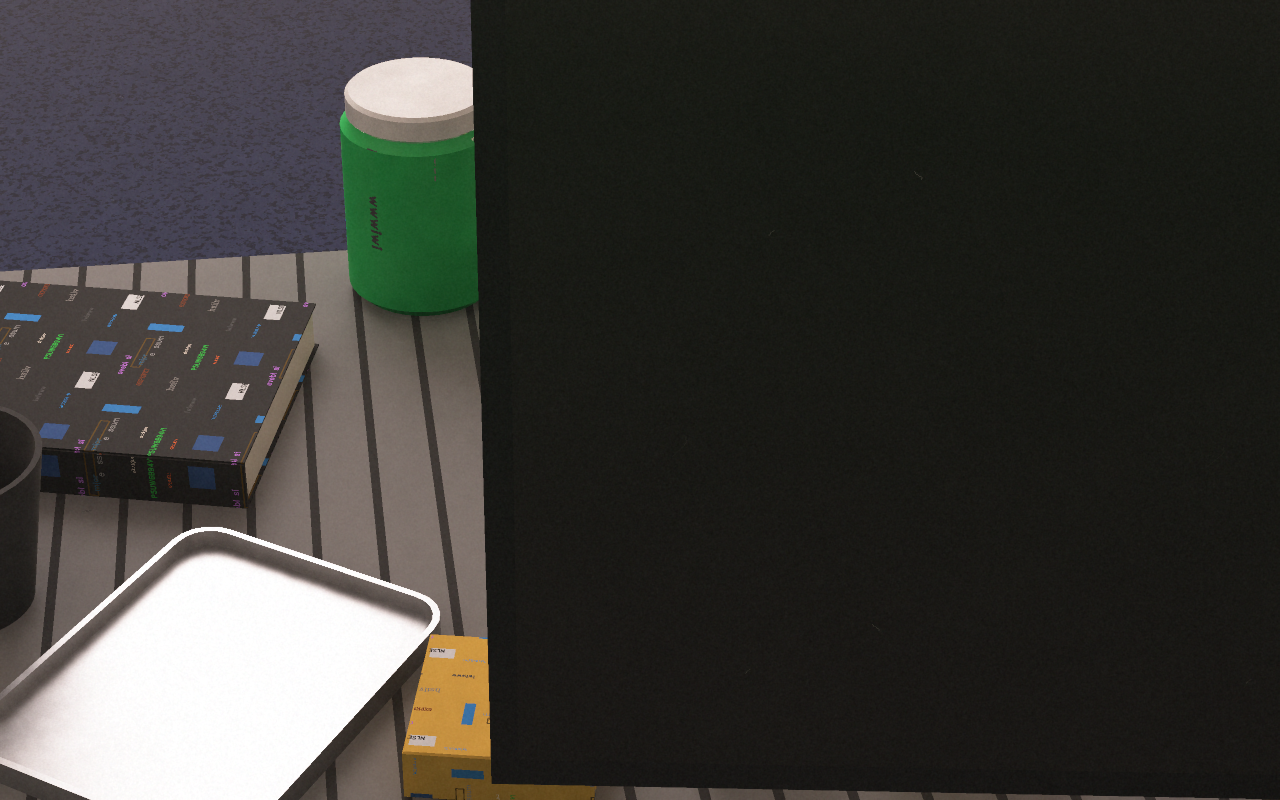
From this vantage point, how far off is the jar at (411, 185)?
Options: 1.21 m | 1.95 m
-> 1.21 m
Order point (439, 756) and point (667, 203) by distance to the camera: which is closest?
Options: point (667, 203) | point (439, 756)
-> point (667, 203)
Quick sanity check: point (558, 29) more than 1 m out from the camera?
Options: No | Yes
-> No
